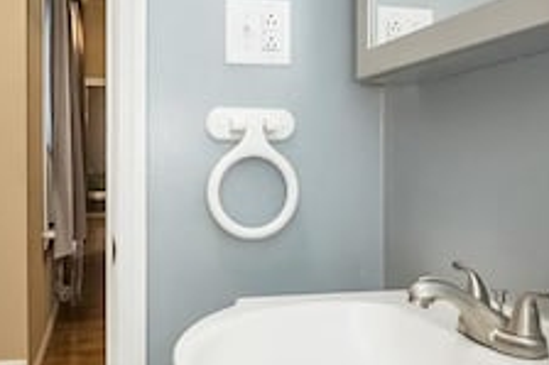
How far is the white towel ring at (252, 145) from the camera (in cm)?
114.9
